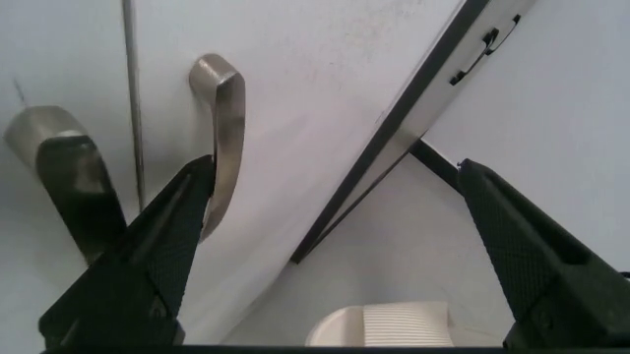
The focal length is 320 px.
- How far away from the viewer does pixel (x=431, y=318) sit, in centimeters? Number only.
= 27.4
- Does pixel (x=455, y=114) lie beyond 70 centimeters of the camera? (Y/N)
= Y.
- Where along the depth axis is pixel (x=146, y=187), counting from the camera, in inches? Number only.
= 5.5
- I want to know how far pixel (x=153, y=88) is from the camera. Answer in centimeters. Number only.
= 11.0
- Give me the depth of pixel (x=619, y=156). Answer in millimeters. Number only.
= 910
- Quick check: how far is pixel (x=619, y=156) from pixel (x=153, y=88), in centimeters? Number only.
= 123.6
